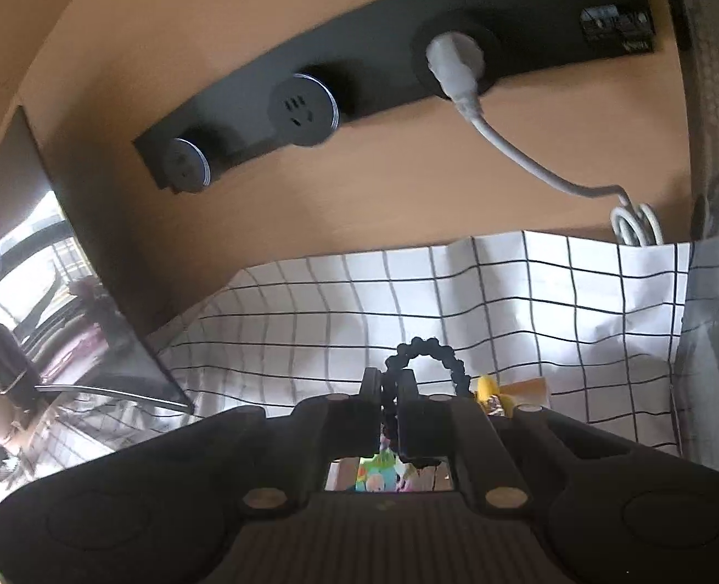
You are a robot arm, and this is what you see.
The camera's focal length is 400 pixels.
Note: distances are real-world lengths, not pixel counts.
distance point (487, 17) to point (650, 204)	0.199 metres
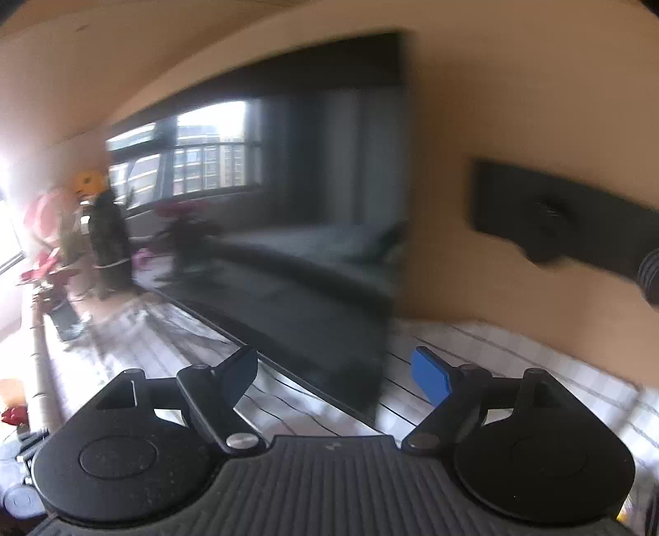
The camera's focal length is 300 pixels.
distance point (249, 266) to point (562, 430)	0.375 metres
